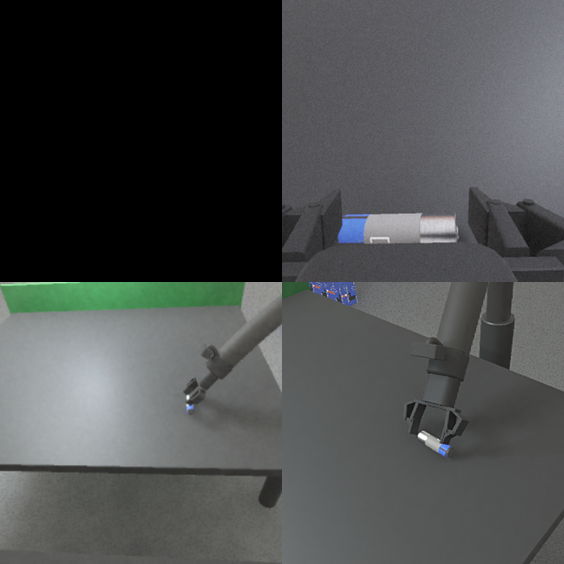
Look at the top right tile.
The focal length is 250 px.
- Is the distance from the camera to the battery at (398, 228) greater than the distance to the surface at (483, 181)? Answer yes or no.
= no
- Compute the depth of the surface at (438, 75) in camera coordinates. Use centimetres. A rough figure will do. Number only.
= 22
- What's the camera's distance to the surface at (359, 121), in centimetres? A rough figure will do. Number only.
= 21
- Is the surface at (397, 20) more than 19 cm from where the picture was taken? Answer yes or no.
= yes
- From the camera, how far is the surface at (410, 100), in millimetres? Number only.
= 208
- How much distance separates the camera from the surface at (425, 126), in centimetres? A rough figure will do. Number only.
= 19
